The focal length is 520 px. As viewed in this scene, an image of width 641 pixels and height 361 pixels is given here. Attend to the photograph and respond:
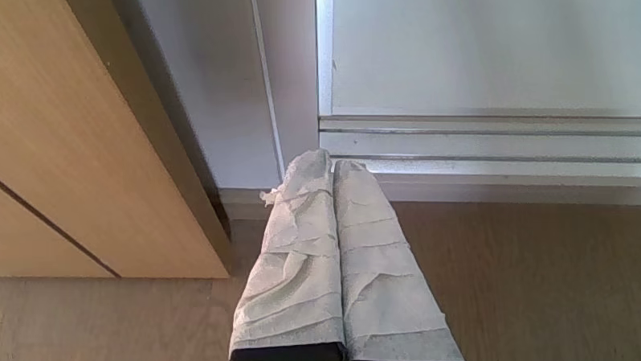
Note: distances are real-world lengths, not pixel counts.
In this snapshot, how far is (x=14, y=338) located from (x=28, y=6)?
0.592 m

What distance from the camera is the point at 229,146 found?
63.0 cm

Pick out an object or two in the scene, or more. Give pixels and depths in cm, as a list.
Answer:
- wooden floor [605, 330]: 73.0 cm
- silver bottom track [550, 137]: 77.6 cm

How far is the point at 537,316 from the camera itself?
0.735m

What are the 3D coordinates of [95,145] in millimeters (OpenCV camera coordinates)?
(-171, -26, 392)

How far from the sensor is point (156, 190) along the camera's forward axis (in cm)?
46.4

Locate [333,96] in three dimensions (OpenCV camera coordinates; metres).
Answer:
(0.019, -0.124, 0.796)

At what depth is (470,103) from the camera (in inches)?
31.45

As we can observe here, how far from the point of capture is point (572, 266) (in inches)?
30.29

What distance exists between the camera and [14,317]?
0.706m

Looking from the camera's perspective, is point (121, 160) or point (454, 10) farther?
point (454, 10)

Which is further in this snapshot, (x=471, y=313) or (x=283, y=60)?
(x=471, y=313)

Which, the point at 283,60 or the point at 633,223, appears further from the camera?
the point at 633,223

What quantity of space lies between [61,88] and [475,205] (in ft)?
2.067

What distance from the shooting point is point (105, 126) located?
0.368m

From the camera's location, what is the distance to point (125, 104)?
0.345m

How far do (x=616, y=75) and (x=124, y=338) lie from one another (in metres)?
0.801

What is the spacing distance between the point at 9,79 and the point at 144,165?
0.125 meters
